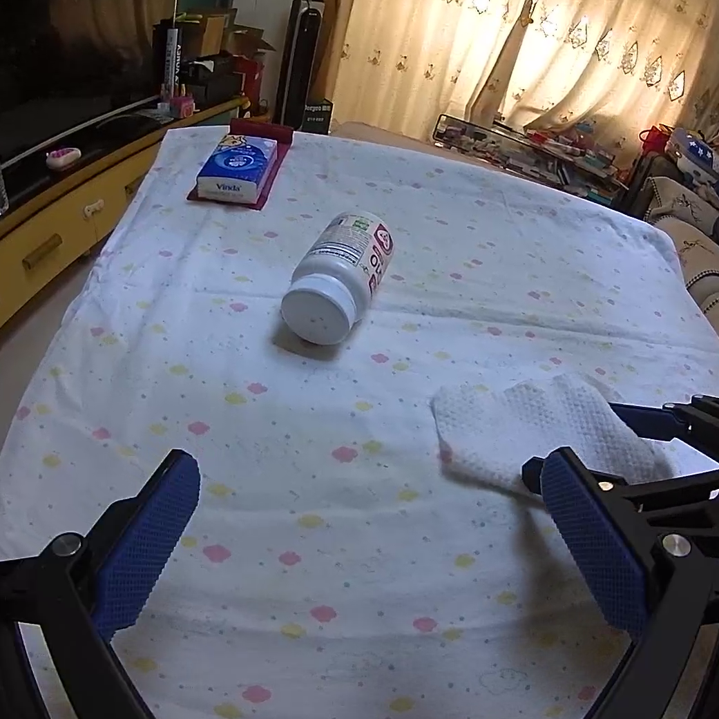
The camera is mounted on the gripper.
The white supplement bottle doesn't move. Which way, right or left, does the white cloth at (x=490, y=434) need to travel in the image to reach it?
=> Left
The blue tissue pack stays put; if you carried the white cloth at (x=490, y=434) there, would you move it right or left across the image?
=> Left
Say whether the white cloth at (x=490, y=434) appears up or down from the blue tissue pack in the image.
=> Down
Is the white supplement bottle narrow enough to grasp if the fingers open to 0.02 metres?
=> No
